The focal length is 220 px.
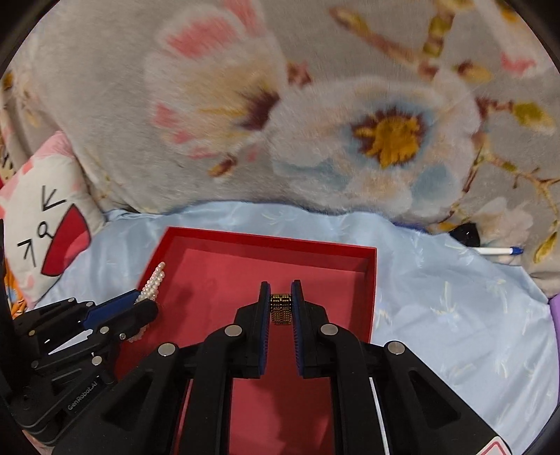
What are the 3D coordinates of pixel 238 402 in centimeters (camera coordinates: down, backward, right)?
(16.3, -16.3, -4.2)

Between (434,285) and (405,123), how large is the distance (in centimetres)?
17.0

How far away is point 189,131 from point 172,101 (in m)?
0.045

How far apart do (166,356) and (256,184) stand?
0.242m

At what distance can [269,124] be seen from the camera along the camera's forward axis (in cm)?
19.0

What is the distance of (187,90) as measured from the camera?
165 mm

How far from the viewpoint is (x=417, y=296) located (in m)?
0.191

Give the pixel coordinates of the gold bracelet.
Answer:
(280, 309)

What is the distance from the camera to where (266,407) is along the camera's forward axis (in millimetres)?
156

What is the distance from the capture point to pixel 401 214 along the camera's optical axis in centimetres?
24.6

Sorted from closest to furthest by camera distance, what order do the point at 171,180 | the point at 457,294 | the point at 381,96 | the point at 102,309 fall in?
1. the point at 102,309
2. the point at 381,96
3. the point at 457,294
4. the point at 171,180

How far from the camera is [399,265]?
21.5 cm

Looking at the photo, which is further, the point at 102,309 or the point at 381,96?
the point at 381,96

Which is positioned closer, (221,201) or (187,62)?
(187,62)

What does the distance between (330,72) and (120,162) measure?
13.69 inches

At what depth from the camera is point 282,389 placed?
0.165m

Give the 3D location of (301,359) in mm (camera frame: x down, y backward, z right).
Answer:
(46, -70, 7)

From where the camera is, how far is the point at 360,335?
17.5 cm

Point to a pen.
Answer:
(498, 250)
